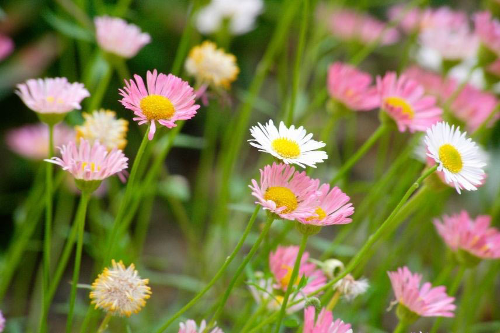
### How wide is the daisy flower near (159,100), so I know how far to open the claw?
About 1.9 cm.

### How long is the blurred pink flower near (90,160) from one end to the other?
About 2.1 cm.

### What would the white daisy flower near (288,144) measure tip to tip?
About 2.0 cm.

